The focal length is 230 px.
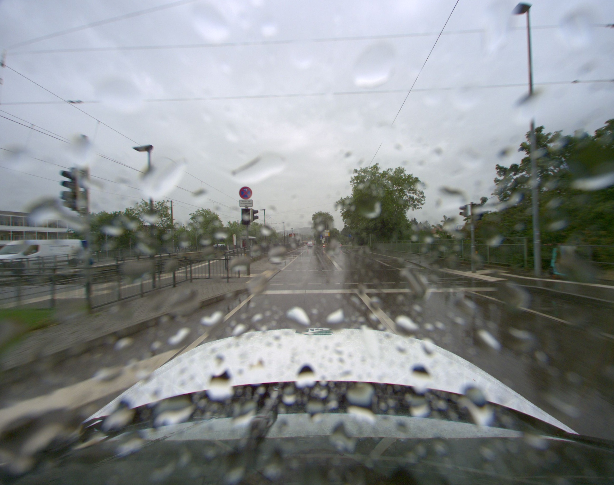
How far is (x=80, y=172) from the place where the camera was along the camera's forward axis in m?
6.36

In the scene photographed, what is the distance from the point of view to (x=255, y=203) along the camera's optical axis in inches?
415

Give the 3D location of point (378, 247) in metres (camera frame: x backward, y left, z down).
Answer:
(-36.36, -10.67, 1.00)

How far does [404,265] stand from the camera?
1429 centimetres

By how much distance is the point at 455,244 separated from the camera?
15648 millimetres

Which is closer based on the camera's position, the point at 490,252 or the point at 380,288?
the point at 380,288

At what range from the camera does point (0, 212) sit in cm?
6423

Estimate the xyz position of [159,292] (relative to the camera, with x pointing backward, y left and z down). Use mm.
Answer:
(-6580, 4356, 1454)

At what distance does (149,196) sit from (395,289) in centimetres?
832

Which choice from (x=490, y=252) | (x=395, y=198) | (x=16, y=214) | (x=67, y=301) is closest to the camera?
(x=67, y=301)

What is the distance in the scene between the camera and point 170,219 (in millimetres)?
46337

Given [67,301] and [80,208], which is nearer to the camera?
[67,301]

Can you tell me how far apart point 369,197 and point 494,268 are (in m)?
29.4

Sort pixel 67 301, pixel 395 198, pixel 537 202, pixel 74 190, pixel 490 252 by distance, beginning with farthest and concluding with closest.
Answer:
pixel 395 198 → pixel 490 252 → pixel 537 202 → pixel 74 190 → pixel 67 301

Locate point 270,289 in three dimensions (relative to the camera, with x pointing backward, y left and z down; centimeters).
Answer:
(-750, 132, 155)

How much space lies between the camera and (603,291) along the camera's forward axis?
5732 mm

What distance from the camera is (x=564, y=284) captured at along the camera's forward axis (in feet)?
22.4

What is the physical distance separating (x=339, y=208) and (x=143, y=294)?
35.2m

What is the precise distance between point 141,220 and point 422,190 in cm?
5266

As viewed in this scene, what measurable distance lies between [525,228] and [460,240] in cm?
509

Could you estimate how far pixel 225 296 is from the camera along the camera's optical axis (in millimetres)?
6390

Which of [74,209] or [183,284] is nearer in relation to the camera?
[74,209]

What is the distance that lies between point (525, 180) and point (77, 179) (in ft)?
79.2
